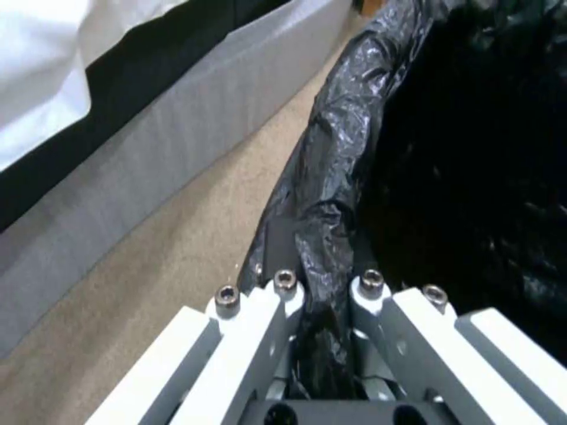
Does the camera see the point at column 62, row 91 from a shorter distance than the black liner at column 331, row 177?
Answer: no
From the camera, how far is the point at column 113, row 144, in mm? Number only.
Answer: 401
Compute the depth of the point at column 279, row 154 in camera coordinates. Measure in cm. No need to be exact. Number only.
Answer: 66
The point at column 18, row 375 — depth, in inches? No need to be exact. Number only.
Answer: 15
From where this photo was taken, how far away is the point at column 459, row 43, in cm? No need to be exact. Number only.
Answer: 17
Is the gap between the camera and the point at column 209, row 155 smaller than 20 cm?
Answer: no
